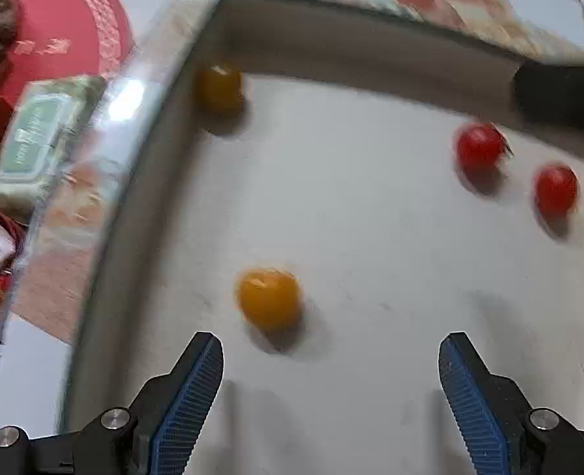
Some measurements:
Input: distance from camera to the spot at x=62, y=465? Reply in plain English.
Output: I'd estimate 6.6 centimetres.
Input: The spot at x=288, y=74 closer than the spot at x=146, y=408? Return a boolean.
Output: false
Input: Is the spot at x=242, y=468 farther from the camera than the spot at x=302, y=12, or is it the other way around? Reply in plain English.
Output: My answer is the spot at x=302, y=12.
